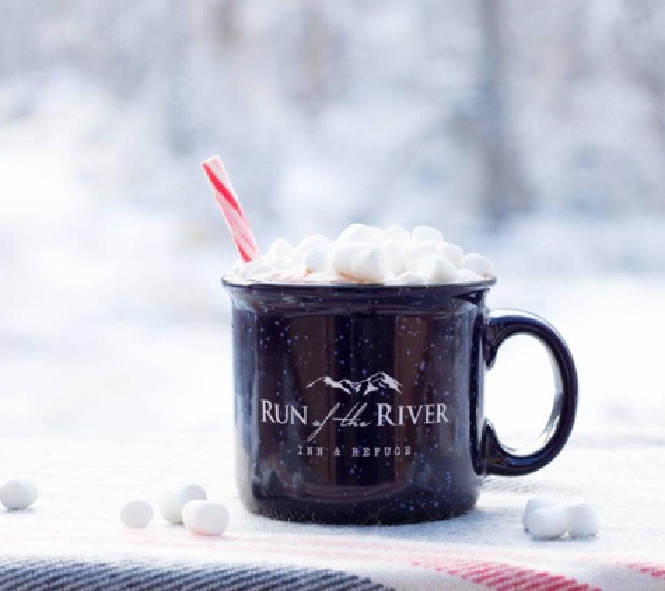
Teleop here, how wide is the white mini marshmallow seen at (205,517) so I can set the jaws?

0.5 inches

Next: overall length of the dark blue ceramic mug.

4.8 inches

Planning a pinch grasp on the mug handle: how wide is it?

1.4 inches

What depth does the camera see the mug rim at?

29.2 inches

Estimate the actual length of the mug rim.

3.9 inches

